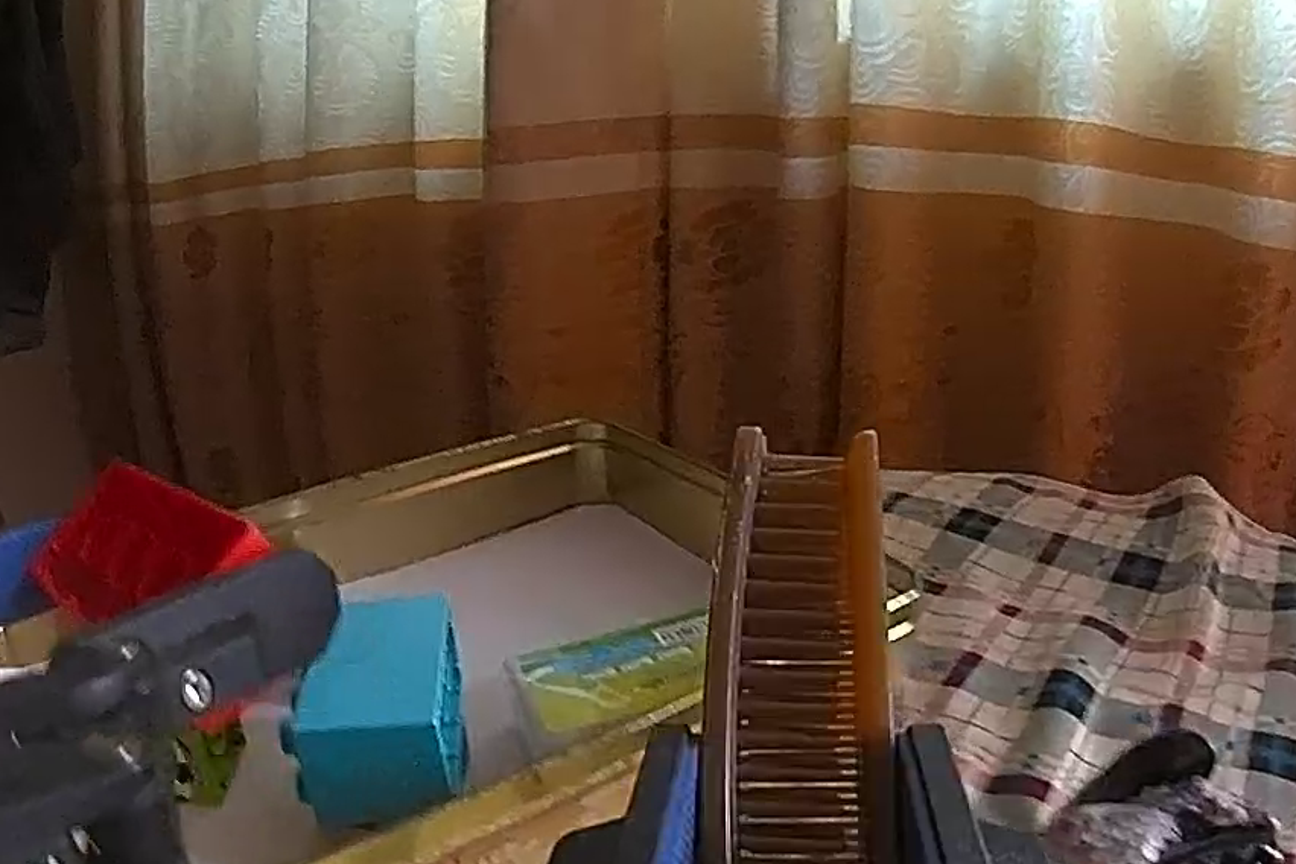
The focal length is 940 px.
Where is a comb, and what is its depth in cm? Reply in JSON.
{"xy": [802, 755], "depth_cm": 11.3}
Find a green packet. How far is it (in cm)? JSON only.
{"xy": [610, 670], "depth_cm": 26.8}
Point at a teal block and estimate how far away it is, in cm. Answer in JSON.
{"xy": [374, 703], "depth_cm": 20.8}
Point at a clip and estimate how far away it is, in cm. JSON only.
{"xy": [1156, 834], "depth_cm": 21.4}
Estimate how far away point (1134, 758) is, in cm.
23.0
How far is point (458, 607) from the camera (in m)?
0.34
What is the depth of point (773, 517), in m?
0.14
